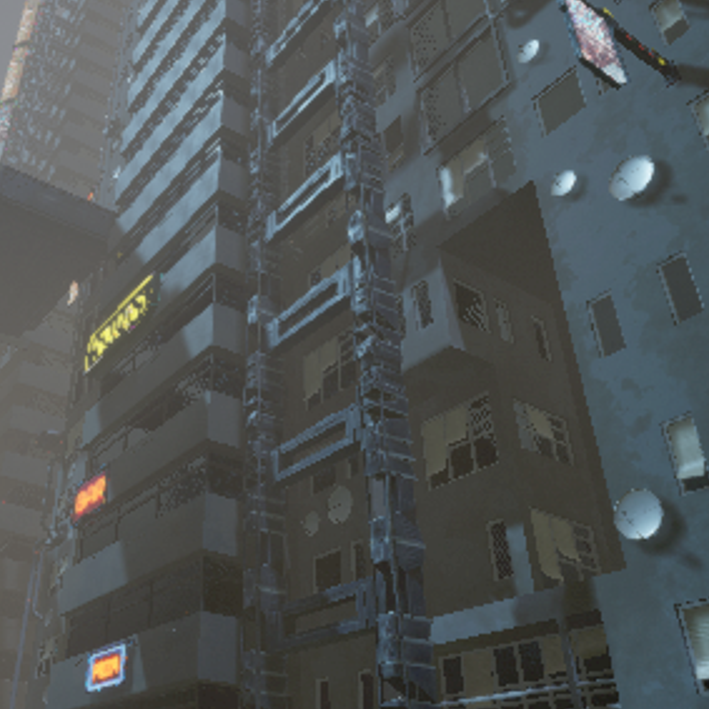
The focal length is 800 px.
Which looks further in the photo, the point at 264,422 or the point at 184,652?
the point at 264,422

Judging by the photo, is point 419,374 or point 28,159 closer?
point 419,374

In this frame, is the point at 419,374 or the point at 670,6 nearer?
the point at 670,6

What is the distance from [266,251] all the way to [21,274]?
18145 mm

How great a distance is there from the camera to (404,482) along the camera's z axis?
1719 cm

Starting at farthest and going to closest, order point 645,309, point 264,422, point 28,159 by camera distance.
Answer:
point 28,159, point 264,422, point 645,309

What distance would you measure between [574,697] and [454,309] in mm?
9189

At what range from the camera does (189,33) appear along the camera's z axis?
3427 centimetres

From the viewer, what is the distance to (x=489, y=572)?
1877 centimetres

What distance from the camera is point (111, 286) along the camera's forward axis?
31190 millimetres

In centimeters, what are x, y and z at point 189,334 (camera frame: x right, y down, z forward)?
(-517, -63, 2410)

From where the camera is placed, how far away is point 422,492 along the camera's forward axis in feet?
69.2

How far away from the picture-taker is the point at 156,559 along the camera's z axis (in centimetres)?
2127

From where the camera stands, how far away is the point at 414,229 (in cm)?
2221

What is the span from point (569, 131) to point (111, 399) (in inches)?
673

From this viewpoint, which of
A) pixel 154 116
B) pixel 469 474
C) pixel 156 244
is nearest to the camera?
pixel 469 474

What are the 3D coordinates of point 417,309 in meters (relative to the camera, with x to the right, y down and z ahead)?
(1.44, -1.18, 21.22)

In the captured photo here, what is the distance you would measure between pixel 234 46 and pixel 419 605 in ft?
73.6

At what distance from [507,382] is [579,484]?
9.85 feet

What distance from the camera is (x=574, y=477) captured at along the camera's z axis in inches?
818

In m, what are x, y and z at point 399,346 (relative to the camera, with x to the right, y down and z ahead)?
(0.90, -0.19, 19.04)

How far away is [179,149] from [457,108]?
11983 millimetres

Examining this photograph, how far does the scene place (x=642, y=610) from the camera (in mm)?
14353
